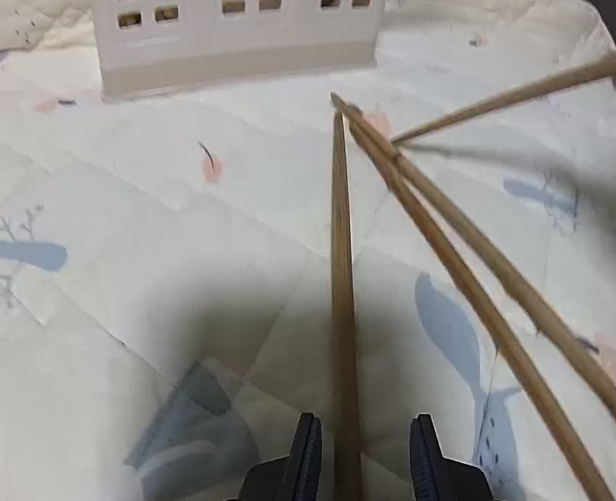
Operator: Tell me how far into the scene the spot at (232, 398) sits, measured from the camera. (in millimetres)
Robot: 133 millimetres
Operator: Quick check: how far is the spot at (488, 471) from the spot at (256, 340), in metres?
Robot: 0.088 metres
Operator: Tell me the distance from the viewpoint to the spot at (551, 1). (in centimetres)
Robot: 39.6 centimetres
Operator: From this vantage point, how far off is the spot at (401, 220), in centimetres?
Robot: 19.2 centimetres
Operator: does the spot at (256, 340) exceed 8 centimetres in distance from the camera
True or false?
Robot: true
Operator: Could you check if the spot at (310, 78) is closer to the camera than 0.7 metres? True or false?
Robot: true
